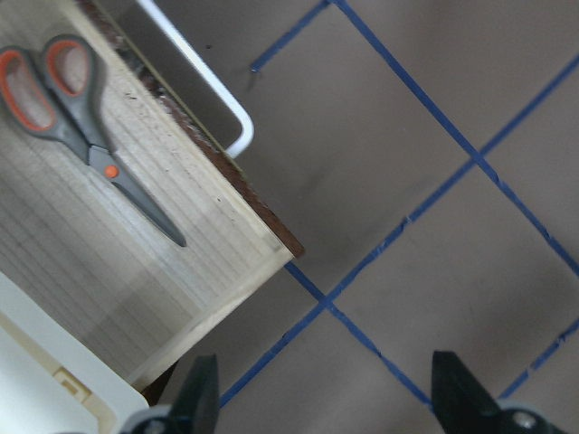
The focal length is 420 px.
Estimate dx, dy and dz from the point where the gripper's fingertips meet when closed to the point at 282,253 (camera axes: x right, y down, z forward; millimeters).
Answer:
(-18, -32, 140)

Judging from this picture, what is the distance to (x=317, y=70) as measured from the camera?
462 mm

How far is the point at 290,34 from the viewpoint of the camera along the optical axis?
1.499 feet

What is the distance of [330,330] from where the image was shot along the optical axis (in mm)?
484

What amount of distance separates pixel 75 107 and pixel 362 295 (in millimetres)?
343

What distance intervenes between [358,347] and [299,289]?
0.320 ft

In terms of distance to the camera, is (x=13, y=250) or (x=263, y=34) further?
(x=263, y=34)

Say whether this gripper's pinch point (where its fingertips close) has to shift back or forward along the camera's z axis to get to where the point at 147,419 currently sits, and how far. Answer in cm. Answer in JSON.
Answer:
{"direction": "back", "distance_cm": 5.4}

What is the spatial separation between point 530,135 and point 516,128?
19 millimetres

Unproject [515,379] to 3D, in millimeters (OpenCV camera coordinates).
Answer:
(269, 195, 504)

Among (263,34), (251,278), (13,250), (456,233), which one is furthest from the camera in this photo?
(456,233)

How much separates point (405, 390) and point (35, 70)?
0.492m

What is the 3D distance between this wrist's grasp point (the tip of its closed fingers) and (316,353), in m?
0.340

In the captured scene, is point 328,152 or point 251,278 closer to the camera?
point 251,278

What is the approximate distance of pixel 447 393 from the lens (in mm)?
133

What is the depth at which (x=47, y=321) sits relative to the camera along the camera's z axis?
246 mm

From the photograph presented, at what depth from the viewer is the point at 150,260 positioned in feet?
1.121

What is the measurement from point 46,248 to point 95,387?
0.149 m

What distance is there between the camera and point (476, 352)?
1.635ft

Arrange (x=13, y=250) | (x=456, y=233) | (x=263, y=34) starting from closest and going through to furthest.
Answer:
1. (x=13, y=250)
2. (x=263, y=34)
3. (x=456, y=233)

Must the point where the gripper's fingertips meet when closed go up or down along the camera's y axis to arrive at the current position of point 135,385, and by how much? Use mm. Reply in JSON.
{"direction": "down", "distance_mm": 62}

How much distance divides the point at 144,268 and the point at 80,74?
162 millimetres

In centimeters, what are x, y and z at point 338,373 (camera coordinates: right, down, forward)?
(5.5, 18.2, 48.9)

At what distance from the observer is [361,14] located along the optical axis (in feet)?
1.510

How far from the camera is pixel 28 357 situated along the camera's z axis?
0.222 m

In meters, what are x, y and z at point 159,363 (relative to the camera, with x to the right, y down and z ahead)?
(-0.093, 0.103, 0.296)
